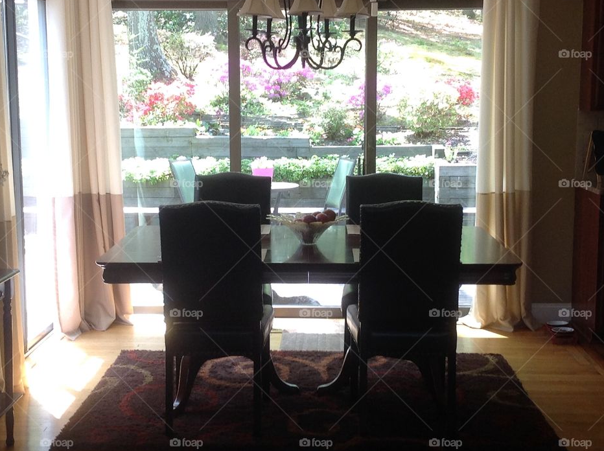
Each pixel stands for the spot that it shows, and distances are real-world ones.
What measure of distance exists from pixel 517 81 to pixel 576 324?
1.66 metres

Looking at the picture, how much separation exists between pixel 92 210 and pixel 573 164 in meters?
3.27

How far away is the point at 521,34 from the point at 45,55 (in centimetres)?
308

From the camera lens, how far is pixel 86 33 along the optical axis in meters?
4.76

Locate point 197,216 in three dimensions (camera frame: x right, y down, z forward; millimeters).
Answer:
(-451, -38, 3176)

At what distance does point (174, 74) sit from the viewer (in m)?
5.04

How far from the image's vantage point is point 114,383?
401 cm

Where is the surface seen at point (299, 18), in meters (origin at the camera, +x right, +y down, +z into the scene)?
(-0.01, -0.89, 3.16)

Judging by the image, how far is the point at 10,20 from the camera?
4213 mm

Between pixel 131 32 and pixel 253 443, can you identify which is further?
pixel 131 32

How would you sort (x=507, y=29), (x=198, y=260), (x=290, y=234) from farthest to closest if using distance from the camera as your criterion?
(x=507, y=29), (x=290, y=234), (x=198, y=260)

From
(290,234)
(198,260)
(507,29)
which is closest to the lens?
(198,260)

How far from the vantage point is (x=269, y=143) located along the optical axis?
5.11 metres

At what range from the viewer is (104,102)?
484 cm

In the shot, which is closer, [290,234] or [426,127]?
[290,234]

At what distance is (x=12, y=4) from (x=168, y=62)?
1.11m

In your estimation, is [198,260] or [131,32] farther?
[131,32]

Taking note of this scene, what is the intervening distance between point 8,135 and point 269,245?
1.53 metres

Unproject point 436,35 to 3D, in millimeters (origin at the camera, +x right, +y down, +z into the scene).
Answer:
(919, -1299, 5001)

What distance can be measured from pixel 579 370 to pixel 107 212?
316 cm

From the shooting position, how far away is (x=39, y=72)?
4.68 metres

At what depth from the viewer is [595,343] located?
4613 millimetres

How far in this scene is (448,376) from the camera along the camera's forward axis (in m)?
3.29
